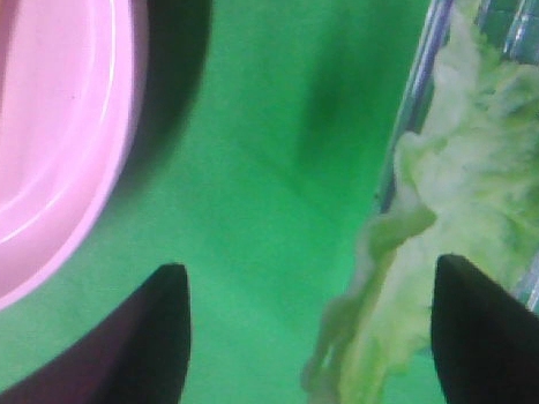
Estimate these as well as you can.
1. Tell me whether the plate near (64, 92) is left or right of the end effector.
The answer is left.
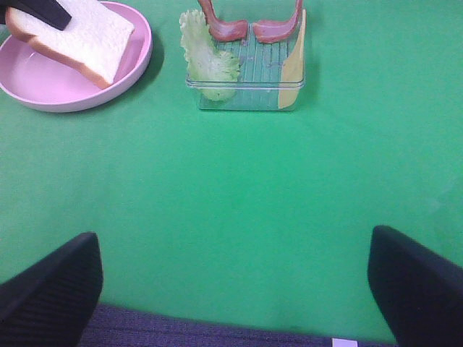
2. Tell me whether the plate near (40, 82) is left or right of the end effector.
The answer is left.
